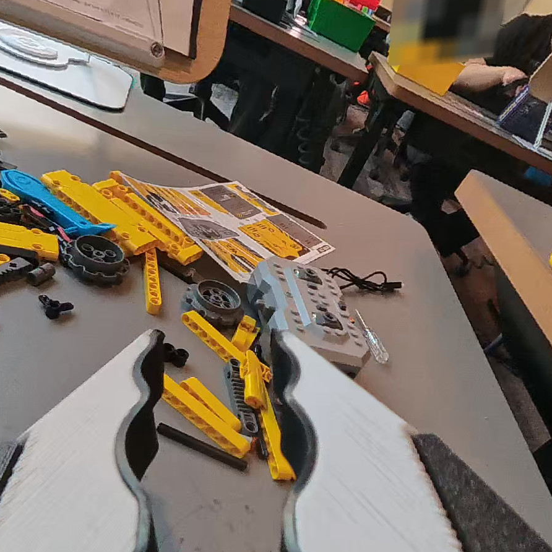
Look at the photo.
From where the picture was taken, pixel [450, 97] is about 2.10 metres away.
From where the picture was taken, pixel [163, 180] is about 0.48 metres away.
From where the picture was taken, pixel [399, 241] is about 0.62 metres away.
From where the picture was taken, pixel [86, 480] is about 0.08 metres away.
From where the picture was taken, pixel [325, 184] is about 0.69 metres away.
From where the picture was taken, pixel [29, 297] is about 0.26 metres away.
